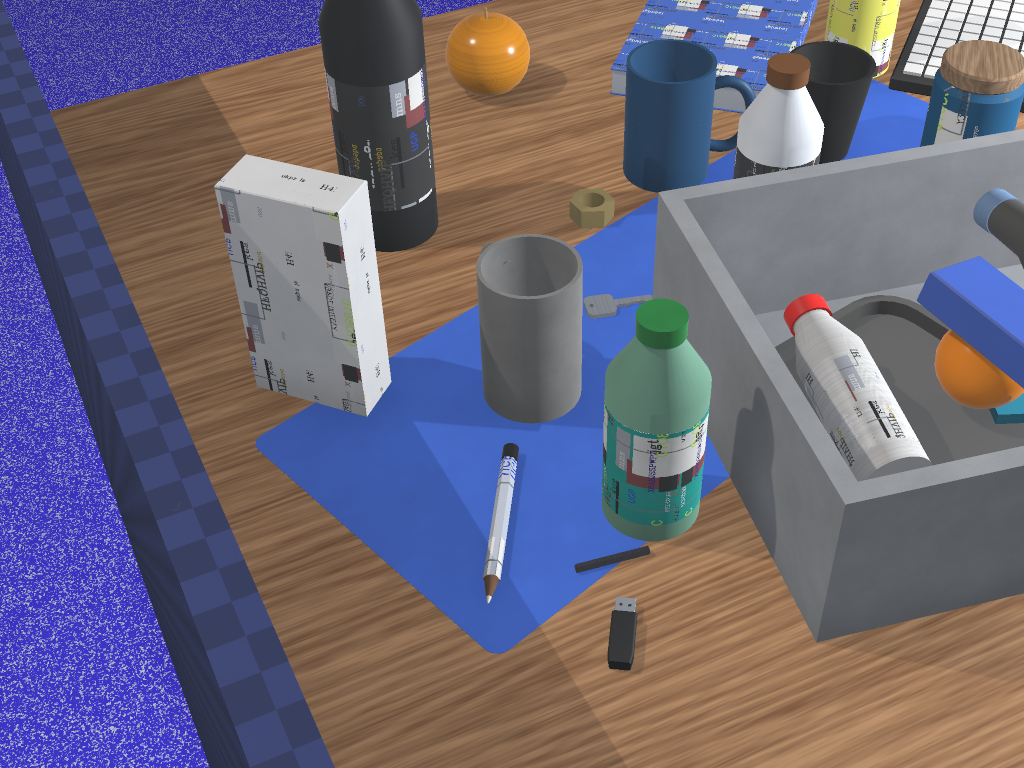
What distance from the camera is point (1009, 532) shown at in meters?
0.756

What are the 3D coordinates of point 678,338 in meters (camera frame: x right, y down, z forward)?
(0.094, -0.026, 0.752)

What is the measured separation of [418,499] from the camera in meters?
0.873

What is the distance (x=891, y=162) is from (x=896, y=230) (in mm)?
63

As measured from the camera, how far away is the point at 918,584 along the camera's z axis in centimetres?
76.8

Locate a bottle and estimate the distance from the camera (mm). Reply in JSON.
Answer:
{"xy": [851, 394], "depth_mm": 834}

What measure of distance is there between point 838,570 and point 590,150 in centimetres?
54.7

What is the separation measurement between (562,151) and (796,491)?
50.3 cm

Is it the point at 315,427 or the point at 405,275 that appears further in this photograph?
the point at 405,275

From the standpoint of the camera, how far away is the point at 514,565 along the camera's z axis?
83.0 cm

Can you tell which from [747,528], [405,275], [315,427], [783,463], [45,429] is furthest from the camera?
[45,429]

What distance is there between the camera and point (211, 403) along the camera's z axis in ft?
3.108

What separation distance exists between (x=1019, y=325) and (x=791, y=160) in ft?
0.721

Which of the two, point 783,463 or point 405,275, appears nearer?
point 783,463

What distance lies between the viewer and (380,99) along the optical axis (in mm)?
979

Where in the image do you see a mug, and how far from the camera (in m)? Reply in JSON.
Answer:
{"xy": [530, 327], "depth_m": 0.864}

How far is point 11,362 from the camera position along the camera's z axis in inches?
77.84

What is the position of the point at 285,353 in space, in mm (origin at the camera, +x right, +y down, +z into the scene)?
(-157, -21, 921)

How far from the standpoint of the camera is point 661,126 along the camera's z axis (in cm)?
108.0
